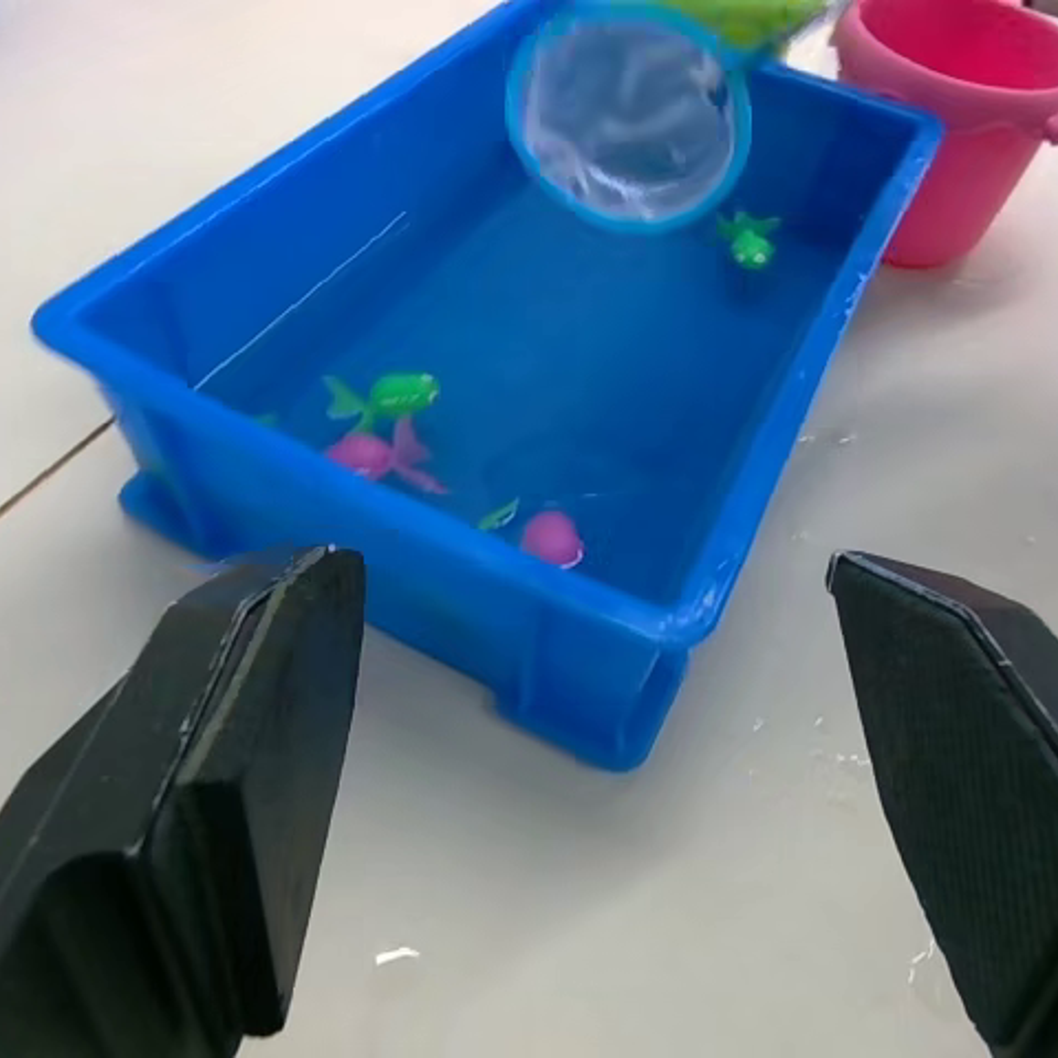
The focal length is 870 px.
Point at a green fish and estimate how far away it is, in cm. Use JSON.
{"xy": [402, 395], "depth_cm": 27.7}
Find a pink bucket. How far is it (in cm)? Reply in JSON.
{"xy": [1008, 104], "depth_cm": 34.7}
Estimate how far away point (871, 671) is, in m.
0.089
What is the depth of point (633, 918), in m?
0.208
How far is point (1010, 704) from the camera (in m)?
0.064
